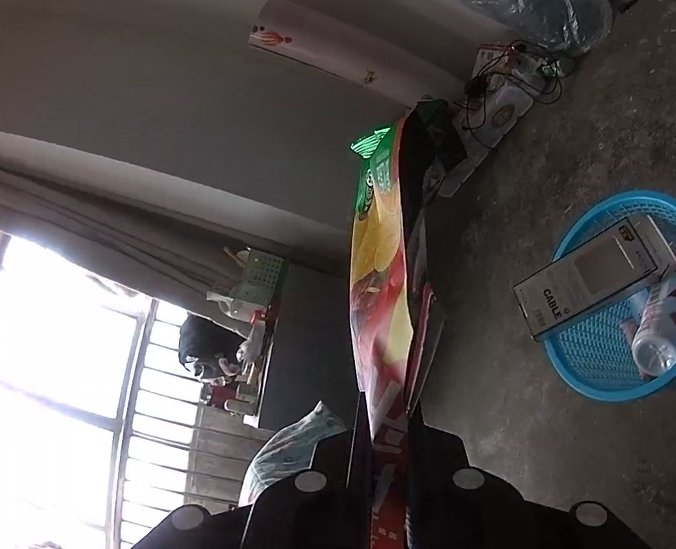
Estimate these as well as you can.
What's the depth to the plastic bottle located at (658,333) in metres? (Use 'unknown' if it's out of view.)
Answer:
About 0.29 m.
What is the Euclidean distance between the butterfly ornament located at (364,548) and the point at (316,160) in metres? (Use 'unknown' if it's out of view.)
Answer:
unknown
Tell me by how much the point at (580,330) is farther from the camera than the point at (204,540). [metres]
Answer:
About 0.41 m.
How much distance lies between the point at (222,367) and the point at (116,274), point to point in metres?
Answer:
About 0.60 m.
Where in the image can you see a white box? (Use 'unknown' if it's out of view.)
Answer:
(590,275)
